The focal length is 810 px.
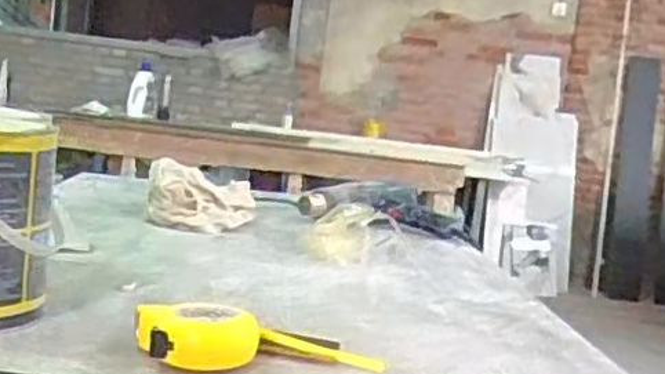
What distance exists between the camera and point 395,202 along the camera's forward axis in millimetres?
1428

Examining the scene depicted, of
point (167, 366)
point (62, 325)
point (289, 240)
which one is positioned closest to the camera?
point (167, 366)

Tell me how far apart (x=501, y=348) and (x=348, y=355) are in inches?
7.07

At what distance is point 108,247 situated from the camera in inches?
39.19

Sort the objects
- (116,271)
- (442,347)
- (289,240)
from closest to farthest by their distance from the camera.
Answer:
(442,347) → (116,271) → (289,240)

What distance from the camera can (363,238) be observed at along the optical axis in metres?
1.086

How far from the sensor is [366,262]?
3.593 ft

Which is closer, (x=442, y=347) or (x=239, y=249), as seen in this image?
(x=442, y=347)

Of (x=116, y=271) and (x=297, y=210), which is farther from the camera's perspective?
(x=297, y=210)

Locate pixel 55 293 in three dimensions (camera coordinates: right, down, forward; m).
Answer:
(-0.268, 0.103, 0.773)

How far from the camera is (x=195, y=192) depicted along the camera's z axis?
3.961ft

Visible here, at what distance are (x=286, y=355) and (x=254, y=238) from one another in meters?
0.517

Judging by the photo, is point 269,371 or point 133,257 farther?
point 133,257

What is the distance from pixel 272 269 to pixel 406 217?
430mm

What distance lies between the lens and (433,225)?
1.389m

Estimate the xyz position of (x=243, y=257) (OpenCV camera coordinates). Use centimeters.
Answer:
(-11.6, 9.2, 105.2)

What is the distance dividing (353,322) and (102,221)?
0.476 metres

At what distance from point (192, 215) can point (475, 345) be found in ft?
1.766

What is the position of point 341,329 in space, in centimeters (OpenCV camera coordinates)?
(0.8, 13.7, 79.0)

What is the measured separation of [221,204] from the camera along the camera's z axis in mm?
1226

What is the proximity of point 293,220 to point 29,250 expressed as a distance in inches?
26.69

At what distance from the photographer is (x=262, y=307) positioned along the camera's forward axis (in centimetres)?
85.0

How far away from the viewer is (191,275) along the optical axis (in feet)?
3.036
